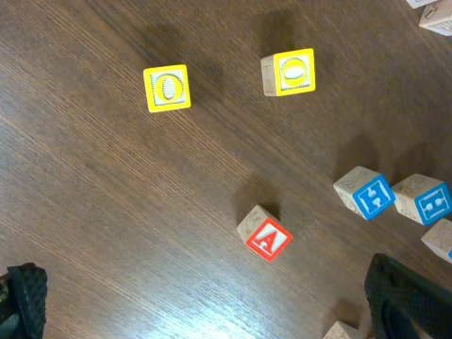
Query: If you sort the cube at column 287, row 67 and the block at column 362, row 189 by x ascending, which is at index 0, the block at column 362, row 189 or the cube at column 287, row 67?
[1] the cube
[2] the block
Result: [1]
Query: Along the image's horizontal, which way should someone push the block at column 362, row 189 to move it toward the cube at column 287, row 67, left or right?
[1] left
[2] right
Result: [1]
